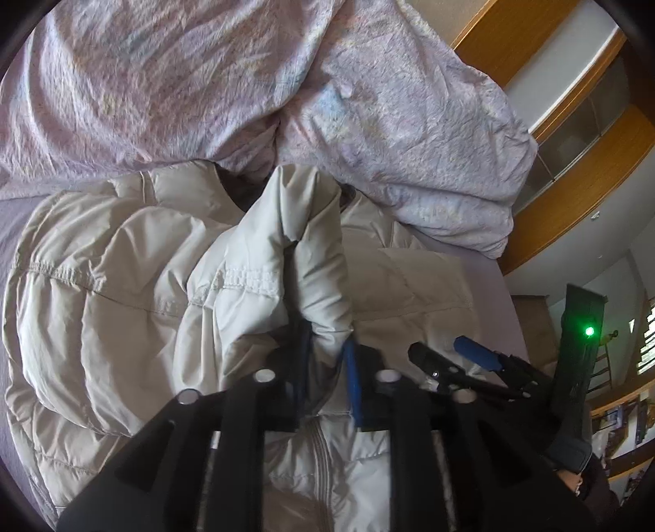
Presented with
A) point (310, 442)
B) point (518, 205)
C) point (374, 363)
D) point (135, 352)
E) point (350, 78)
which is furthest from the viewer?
point (518, 205)

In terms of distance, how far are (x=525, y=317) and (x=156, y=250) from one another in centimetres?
284.1

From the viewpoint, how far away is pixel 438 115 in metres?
0.279

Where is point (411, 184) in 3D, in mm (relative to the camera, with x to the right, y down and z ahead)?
(132, -128, 359)

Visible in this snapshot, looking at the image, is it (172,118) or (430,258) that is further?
(430,258)

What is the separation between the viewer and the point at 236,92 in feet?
0.735

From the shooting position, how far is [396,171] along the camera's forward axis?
33.1cm

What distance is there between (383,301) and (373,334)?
0.131 feet

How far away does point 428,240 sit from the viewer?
44.5 cm

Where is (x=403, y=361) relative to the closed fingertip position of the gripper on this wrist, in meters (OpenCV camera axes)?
(0.076, 0.057, 0.094)

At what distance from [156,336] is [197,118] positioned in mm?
230

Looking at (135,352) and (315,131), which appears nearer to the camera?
(135,352)

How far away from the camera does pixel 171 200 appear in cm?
22.5

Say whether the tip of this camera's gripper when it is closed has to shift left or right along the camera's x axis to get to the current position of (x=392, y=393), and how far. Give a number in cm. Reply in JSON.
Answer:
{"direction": "right", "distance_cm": 2.0}

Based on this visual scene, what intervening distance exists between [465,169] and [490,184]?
0.297ft

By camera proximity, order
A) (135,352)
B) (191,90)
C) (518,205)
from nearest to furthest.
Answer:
(135,352) < (191,90) < (518,205)

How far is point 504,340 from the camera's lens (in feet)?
1.347

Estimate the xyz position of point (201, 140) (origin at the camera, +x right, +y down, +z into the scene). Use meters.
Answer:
(-0.141, -0.143, 0.235)

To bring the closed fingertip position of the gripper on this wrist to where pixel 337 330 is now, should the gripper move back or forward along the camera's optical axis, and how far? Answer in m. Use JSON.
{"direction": "back", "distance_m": 0.028}

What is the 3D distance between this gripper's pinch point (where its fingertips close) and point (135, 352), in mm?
135

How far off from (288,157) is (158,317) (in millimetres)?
242

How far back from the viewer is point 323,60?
235 mm

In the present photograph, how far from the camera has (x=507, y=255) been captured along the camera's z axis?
126.7cm

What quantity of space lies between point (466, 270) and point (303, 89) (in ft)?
1.454

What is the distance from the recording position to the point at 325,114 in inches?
10.75

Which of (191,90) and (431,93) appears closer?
(191,90)

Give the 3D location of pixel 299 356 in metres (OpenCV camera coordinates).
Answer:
(-0.010, 0.032, 0.086)
